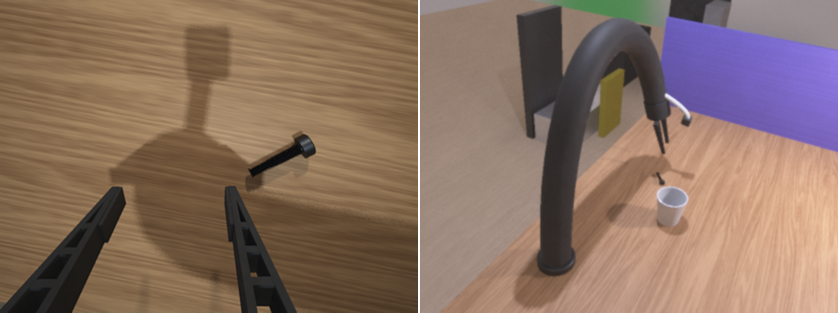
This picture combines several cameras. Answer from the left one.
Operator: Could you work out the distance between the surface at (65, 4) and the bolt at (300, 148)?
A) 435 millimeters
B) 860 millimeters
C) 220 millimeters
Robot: C)
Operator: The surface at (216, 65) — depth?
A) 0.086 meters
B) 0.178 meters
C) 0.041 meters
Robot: B)
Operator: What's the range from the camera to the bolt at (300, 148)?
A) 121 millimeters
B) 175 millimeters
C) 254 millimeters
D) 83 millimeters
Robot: B)
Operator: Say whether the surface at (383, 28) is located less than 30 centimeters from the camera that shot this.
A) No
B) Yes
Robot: B)
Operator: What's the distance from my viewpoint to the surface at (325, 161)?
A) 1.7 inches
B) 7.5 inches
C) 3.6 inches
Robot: B)
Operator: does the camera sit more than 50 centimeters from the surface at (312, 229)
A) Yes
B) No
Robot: B)
